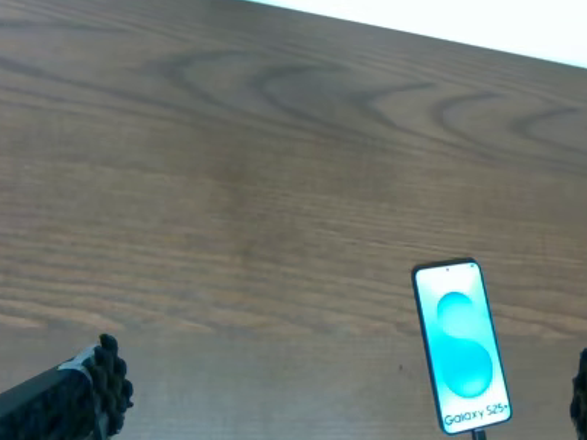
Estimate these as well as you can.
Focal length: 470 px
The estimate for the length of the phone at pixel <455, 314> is 16.0 cm.
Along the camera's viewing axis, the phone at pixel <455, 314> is 47.1 cm out.
